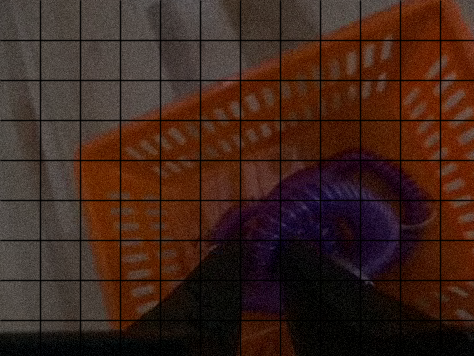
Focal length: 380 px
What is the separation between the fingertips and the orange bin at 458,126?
About 3.7in
